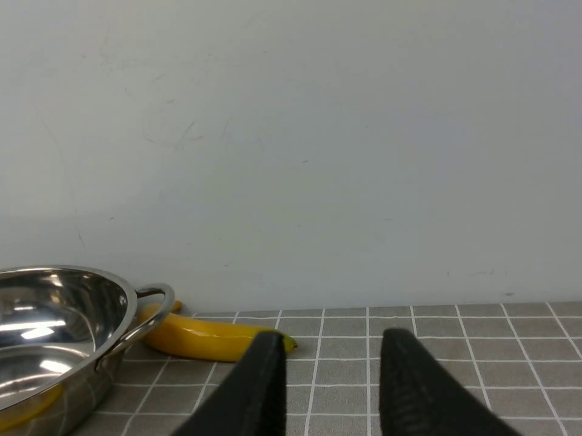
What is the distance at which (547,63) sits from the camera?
479 mm

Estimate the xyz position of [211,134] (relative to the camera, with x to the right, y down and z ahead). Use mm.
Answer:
(-77, -81, 538)

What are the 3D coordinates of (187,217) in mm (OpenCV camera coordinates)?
(-108, -1, 575)

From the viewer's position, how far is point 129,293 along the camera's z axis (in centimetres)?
48.9

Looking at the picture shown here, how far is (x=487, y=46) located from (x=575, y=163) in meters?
0.14

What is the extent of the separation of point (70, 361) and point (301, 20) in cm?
38.2

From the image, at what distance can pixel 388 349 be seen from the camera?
0.339ft

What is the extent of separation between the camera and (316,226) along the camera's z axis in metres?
0.56

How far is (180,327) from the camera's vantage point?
52.1 cm

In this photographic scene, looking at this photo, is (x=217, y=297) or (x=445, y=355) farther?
(x=217, y=297)

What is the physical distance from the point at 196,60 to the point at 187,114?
51 millimetres

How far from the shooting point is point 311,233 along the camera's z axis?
0.57m

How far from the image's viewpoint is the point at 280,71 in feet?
1.67

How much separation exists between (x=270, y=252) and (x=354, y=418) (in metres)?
0.21

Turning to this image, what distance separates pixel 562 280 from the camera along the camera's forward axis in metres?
0.55

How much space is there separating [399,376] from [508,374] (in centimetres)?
40.6

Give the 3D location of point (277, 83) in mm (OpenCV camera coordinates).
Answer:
(-12, -124, 513)

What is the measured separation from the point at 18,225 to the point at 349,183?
0.35 meters

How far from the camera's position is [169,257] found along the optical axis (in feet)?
1.95
